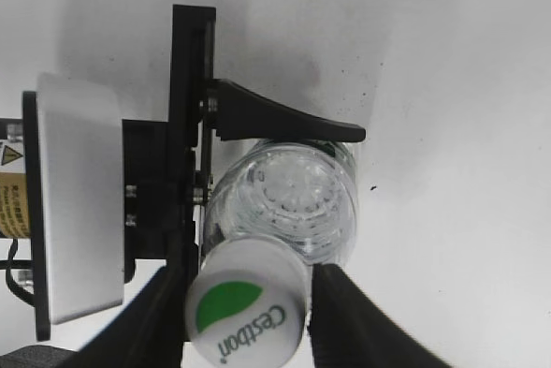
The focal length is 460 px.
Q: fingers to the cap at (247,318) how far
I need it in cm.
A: 0.9 centimeters
